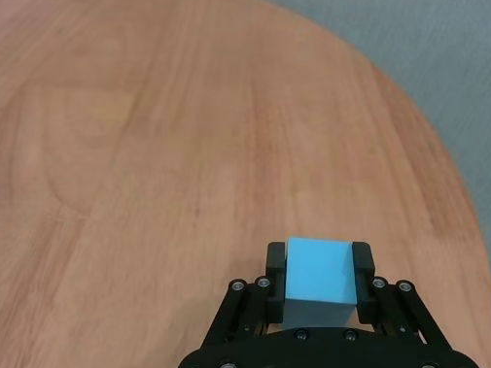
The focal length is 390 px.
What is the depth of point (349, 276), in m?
0.15
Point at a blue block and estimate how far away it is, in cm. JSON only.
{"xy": [322, 300], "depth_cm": 14.2}
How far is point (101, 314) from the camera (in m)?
0.17
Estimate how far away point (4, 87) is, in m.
0.26
